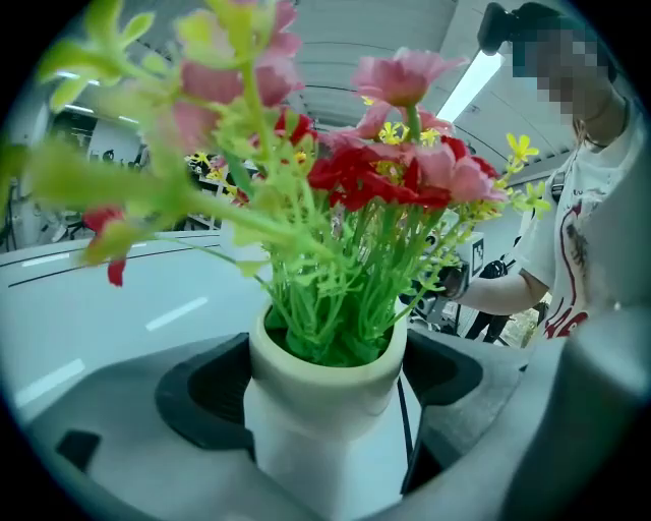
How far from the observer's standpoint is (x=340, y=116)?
2321mm

